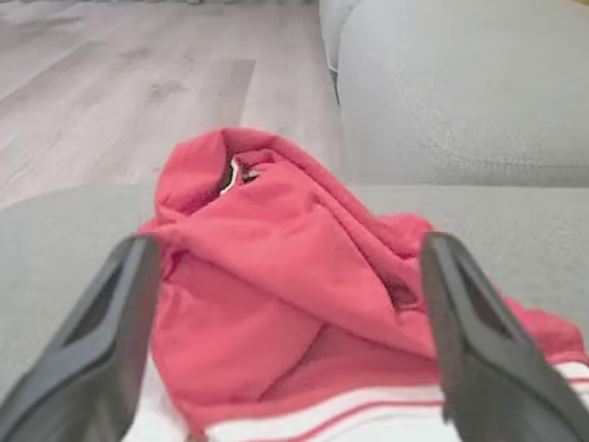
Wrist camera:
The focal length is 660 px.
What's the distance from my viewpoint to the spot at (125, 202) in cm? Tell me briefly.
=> Roughly 47.0 cm.
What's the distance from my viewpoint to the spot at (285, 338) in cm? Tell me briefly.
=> Roughly 25.6 cm.
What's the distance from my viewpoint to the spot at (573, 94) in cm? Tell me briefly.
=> Roughly 73.9 cm.
